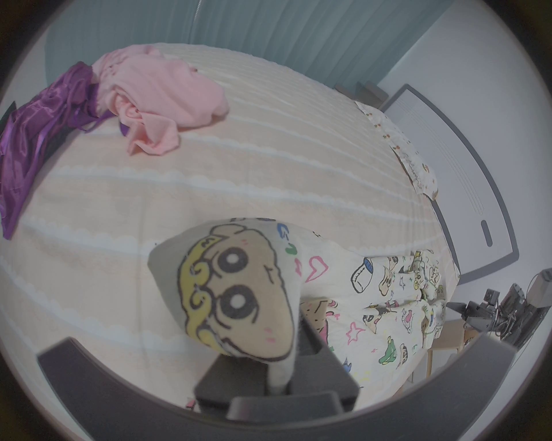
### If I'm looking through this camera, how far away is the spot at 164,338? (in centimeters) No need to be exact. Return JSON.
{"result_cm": 8}

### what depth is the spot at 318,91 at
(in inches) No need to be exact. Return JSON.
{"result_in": 23}

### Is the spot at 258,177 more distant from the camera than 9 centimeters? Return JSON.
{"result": true}

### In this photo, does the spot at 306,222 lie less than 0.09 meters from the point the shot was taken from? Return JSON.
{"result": false}

